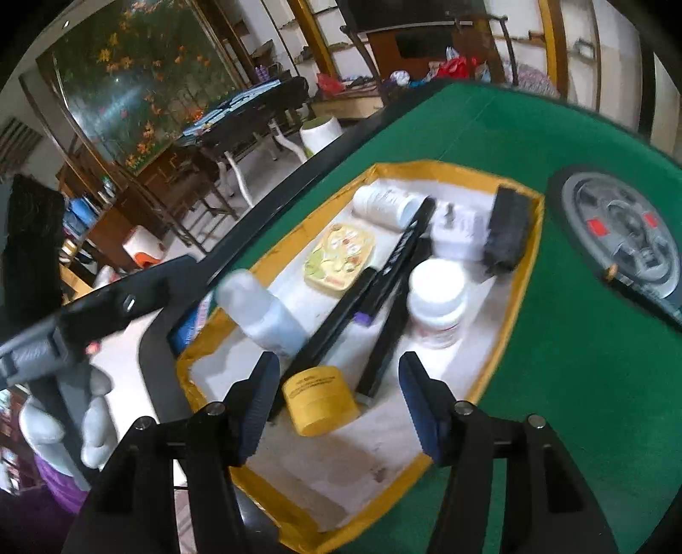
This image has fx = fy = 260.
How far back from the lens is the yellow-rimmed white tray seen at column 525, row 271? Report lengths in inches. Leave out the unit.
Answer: 5.5
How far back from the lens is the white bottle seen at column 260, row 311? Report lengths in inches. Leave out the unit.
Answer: 6.4
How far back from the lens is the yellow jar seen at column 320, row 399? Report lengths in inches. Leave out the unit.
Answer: 5.6
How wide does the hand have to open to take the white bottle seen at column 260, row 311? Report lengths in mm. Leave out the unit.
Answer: 33
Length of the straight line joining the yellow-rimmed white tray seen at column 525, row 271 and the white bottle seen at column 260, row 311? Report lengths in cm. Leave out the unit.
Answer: 17.6
